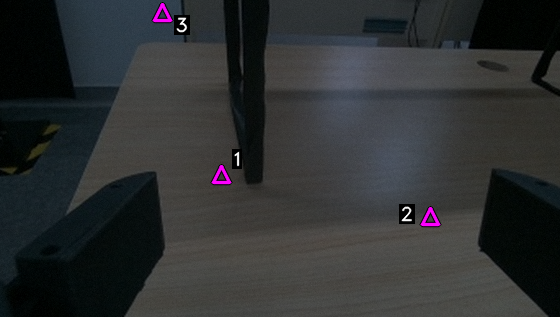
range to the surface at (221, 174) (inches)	10.6
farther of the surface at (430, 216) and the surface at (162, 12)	surface at (162, 12)
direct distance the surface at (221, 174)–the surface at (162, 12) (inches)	52.9
